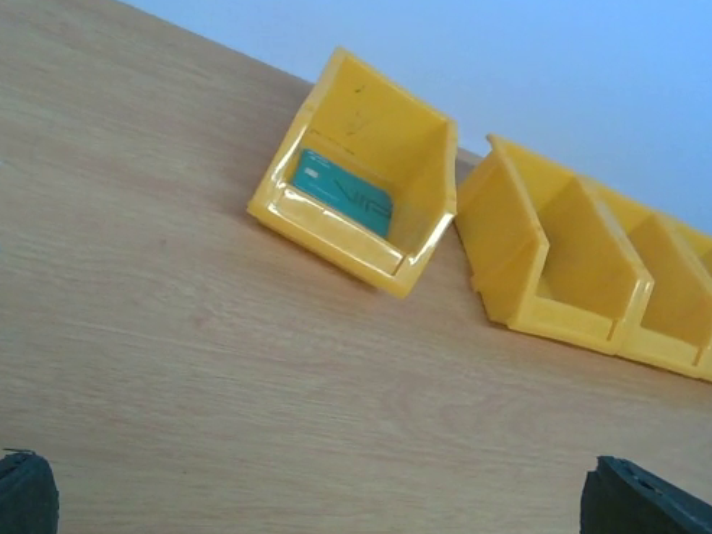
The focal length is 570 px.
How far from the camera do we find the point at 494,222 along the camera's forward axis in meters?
0.480

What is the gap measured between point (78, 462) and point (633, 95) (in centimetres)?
66.4

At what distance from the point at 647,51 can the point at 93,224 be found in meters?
0.582

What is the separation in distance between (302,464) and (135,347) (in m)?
0.104

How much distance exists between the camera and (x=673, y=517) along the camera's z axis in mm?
73

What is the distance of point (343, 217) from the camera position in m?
0.367

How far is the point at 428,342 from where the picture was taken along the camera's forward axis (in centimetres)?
40.4

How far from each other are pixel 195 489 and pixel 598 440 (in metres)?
0.321

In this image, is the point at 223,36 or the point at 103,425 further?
the point at 223,36

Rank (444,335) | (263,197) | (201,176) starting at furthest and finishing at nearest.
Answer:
(444,335) → (201,176) → (263,197)

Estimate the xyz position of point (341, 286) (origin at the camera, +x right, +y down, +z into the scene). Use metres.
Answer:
(-0.011, 0.014, 0.394)

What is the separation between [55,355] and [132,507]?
79mm

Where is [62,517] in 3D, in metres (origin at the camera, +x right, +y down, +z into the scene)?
(-0.116, 0.099, 0.211)

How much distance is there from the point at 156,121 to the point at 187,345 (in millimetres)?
191

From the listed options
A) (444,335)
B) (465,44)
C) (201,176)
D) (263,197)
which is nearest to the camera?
(263,197)

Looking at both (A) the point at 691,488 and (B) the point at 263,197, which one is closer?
(B) the point at 263,197

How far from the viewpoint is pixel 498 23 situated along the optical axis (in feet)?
1.861

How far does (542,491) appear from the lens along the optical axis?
0.368 meters

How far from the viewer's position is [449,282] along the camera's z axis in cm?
47.0

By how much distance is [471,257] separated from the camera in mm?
501

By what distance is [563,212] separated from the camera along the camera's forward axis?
559 mm

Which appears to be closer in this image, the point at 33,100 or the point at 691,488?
the point at 33,100

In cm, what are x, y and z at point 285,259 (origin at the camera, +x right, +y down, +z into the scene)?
(-4.8, -0.5, 38.2)
